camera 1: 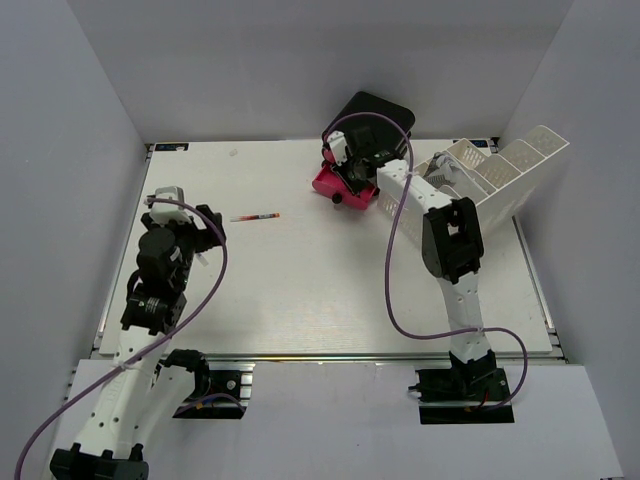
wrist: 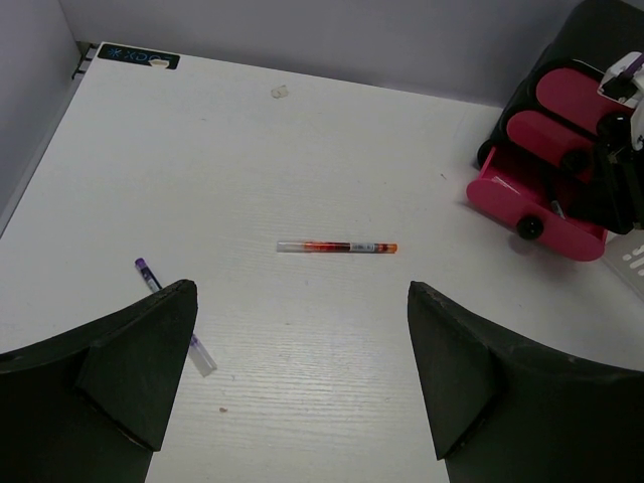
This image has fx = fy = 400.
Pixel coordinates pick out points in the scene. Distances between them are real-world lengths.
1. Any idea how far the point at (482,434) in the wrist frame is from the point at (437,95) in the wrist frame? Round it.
Straight line: 26 inches.
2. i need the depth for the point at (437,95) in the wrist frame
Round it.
I'd estimate 26 inches.
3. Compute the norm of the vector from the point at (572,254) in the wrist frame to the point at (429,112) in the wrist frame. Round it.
About 11 inches.
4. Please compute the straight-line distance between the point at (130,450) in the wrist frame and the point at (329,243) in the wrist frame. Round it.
Close to 15 inches.
